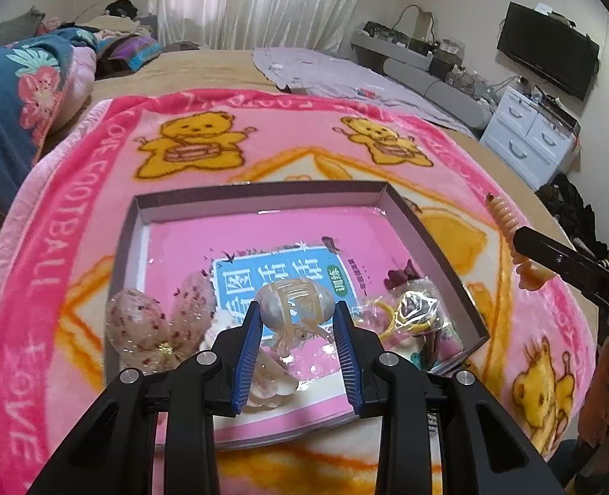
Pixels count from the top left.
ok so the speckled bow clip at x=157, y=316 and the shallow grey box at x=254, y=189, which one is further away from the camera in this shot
the shallow grey box
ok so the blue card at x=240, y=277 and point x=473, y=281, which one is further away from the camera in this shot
point x=473, y=281
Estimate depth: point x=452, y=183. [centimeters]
44.4 cm
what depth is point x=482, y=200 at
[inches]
17.2 in
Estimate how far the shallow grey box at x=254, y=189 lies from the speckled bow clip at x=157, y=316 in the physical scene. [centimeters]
16.5 cm
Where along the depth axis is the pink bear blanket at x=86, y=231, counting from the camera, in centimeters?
21.9 cm
